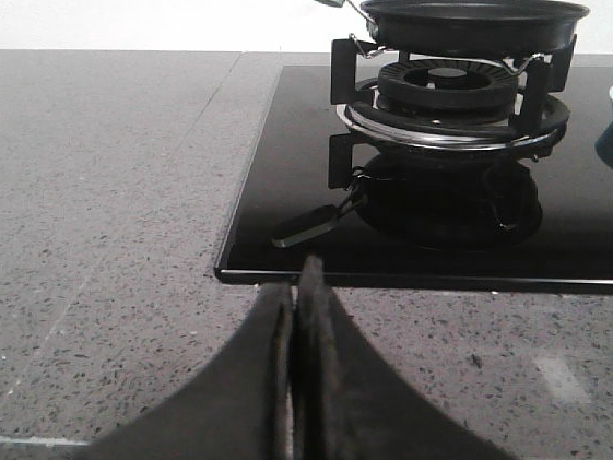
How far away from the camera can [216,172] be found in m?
0.359

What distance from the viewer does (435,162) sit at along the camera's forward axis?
1.175 ft

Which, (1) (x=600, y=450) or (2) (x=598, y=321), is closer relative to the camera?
(1) (x=600, y=450)

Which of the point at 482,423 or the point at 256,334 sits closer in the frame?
the point at 256,334

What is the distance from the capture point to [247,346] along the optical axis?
3.52 inches

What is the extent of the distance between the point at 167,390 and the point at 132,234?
0.387ft

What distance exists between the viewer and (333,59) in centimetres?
40.2

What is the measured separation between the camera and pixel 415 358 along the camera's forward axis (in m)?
0.206

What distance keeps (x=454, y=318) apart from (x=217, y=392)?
6.71 inches

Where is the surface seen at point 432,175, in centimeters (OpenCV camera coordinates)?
(8.0, -3.5, 33.9)

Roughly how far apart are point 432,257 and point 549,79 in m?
0.172

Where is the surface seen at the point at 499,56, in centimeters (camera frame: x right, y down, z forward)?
(12.7, -11.4, 35.0)

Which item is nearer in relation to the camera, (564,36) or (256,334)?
(256,334)

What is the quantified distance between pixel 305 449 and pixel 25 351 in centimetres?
16.1

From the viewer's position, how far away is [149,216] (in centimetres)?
30.4

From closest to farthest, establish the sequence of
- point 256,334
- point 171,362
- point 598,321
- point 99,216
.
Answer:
point 256,334, point 171,362, point 598,321, point 99,216

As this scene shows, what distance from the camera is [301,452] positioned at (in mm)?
97

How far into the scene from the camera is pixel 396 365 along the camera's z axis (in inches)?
7.99

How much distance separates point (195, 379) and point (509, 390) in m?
0.149

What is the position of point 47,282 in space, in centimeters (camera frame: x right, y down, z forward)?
(-11.9, 2.4, 24.9)

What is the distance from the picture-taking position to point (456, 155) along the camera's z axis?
0.366 m

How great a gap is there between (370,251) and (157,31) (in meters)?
0.548

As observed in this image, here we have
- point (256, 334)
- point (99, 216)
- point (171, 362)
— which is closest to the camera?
point (256, 334)
